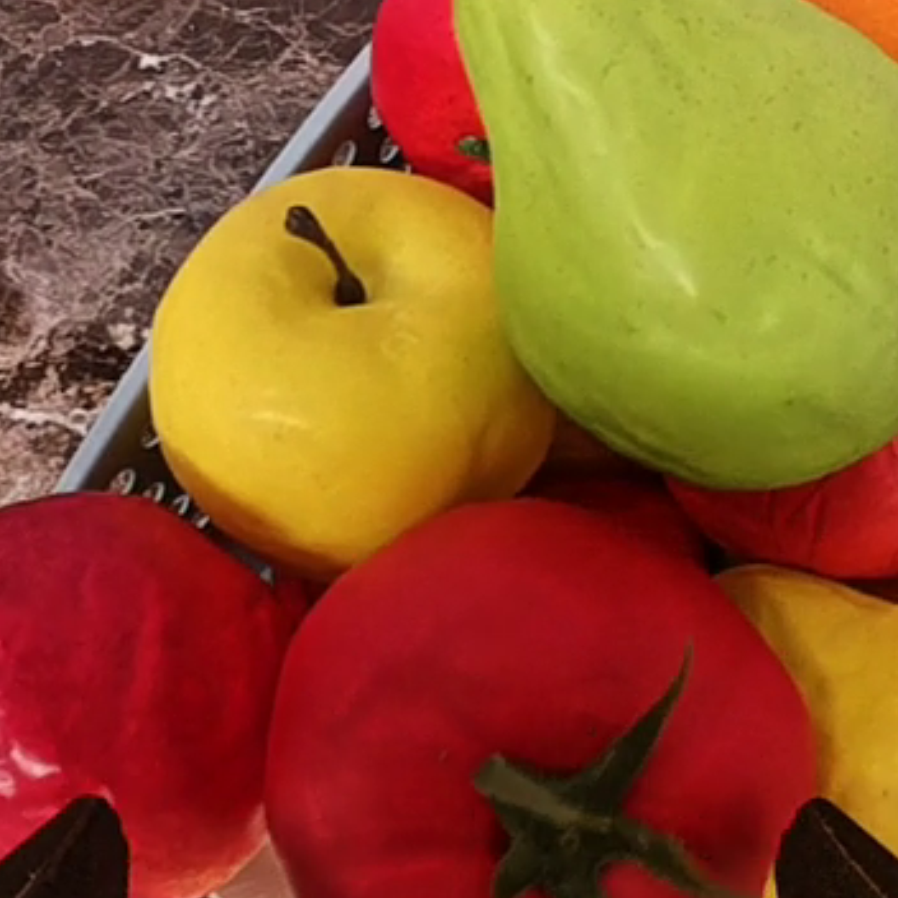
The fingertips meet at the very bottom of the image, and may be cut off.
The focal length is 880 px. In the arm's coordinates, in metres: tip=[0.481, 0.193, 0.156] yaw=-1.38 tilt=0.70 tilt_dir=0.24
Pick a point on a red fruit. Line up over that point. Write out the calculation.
Red fruit: at (891, 511)
Going straight down, the gripper lands at: (455, 853)
Offset right in the image ≈ 0.073 m
Offset up in the image ≈ 0.044 m
Image right, in the arm's axes = (cos(yaw), sin(yaw)) = (cos(-1.38), sin(-1.38)) = (0.190, -0.982)
Image up, in the arm's axes = (-sin(yaw), cos(yaw)) = (0.982, 0.190)
Move = offset right × image right + offset up × image up = 0.073 × (0.190, -0.982) + 0.044 × (0.982, 0.190) = (0.057, -0.063) m
Goal = tip + move = (0.481, 0.193) + (0.057, -0.063) = (0.538, 0.130) m
Length of the move = √(0.057² + (-0.063)²) = 0.085 m
Lined up to begin with (within 0.02 m)? 0.085 ≥ 0.02, so no
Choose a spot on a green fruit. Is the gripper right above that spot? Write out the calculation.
Green fruit: at (738, 207)
Going straight down, the gripper lands at: (455, 853)
Offset right in the image ≈ 0.032 m
Offset up in the image ≈ 0.070 m
Image right, in the arm's axes = (cos(yaw), sin(yaw)) = (cos(-1.38), sin(-1.38)) = (0.190, -0.982)
Image up, in the arm's axes = (-sin(yaw), cos(yaw)) = (0.982, 0.190)
Move = offset right × image right + offset up × image up = 0.032 × (0.190, -0.982) + 0.070 × (0.982, 0.190) = (0.075, -0.018) m
Goal = tip + move = (0.481, 0.193) + (0.075, -0.018) = (0.556, 0.175) m
Length of the move = √(0.075² + (-0.018)²) = 0.077 m
Lined up (within 0.02 m)? 0.077 ≥ 0.02, so no
